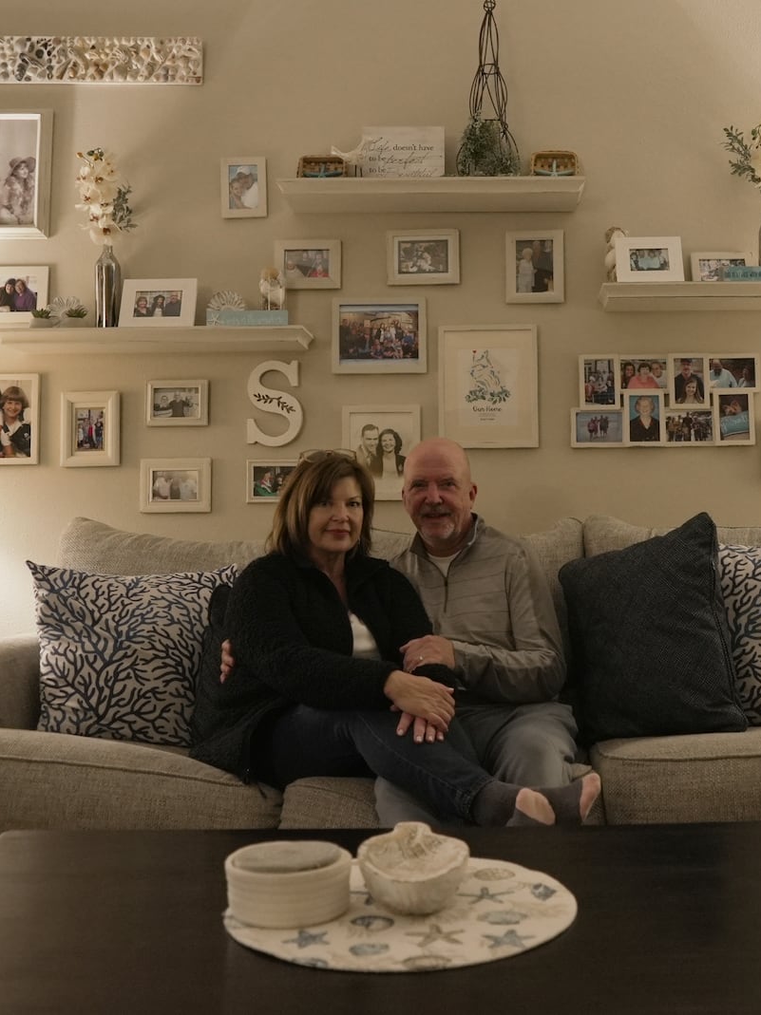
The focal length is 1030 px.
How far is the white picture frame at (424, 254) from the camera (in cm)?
314.5
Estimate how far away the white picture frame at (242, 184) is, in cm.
315.8
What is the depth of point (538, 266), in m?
3.137
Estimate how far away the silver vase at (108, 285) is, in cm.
303.9
